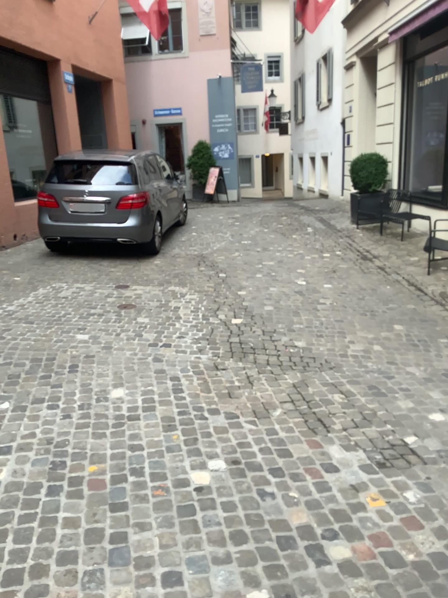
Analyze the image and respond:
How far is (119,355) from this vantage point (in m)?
3.95

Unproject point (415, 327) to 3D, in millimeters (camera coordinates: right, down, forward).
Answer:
(1912, 344, 4863)

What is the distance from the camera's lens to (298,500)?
2.39 meters

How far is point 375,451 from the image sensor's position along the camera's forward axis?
111 inches

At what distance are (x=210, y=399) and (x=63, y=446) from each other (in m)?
1.02

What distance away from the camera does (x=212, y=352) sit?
4090 millimetres

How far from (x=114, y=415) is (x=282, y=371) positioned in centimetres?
139

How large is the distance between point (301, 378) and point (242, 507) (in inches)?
60.2

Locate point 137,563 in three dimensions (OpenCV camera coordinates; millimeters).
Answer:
(-343, 1086, 1967)

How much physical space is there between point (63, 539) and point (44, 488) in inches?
14.6

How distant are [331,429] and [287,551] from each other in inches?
41.5

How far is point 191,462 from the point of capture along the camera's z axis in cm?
262

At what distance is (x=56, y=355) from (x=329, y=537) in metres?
2.58

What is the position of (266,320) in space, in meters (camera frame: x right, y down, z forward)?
(0.43, 0.27, 4.87)

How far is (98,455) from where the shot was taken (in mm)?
2639

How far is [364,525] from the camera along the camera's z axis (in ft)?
7.36

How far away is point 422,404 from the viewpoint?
3371mm

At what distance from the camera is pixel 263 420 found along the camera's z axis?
3.10m
